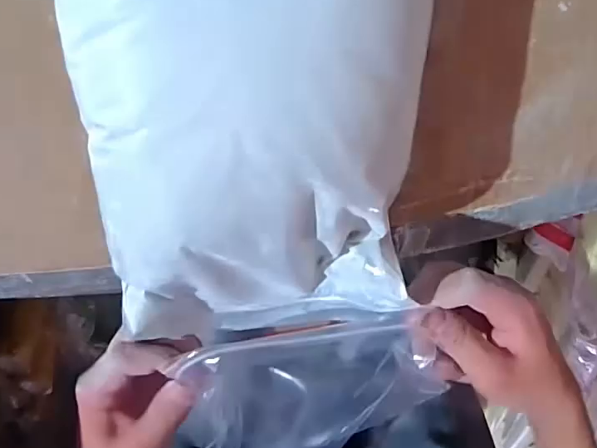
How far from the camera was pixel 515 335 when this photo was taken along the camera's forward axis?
0.879 feet

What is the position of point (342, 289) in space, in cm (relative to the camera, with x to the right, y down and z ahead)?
(2.4, 3.6, 27.8)

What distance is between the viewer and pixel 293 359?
32.2 centimetres

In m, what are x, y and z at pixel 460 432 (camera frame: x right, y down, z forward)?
(0.163, 0.218, 0.477)

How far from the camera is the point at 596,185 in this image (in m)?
0.316

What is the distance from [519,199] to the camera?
30.6 cm

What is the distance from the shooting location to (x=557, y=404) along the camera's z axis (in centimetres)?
27.8

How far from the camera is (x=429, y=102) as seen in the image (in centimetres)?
24.2

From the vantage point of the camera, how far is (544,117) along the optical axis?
261mm

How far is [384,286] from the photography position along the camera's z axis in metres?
0.244

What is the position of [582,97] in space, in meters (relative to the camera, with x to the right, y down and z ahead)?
(0.165, -0.067, 0.257)

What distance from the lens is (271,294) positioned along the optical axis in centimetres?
27.3
